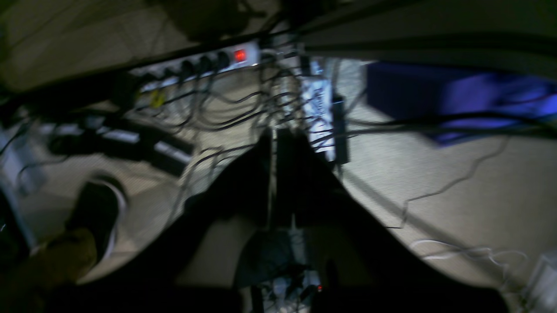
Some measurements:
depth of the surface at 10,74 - 33.5 cm
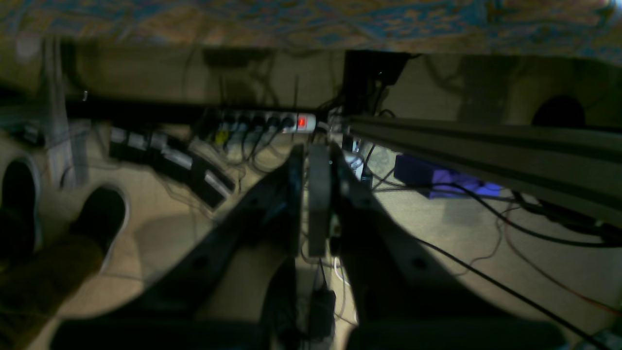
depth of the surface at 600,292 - 106.9 cm
